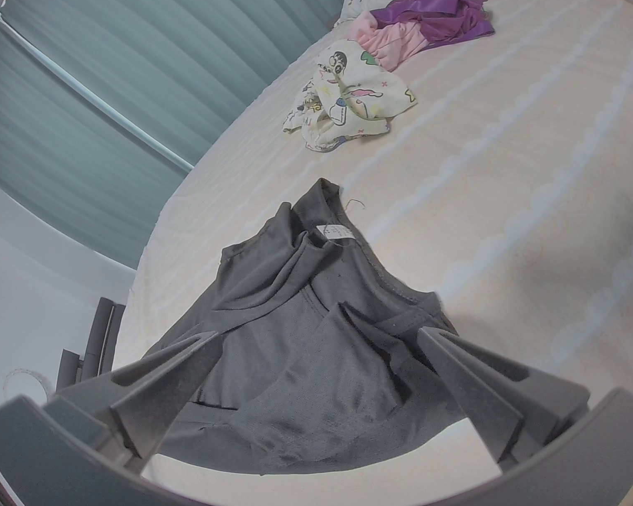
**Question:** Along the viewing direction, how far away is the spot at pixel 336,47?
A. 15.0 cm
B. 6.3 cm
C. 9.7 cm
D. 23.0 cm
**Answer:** D. 23.0 cm

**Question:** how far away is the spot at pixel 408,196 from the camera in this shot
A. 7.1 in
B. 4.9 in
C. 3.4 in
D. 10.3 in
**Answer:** A. 7.1 in

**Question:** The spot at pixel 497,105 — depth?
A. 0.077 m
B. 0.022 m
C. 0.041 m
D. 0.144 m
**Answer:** D. 0.144 m

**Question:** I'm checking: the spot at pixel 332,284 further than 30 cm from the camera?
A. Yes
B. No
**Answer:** B. No

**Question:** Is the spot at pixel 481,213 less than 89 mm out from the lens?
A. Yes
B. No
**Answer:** B. No

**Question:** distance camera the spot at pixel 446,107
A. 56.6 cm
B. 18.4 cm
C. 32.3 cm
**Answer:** B. 18.4 cm

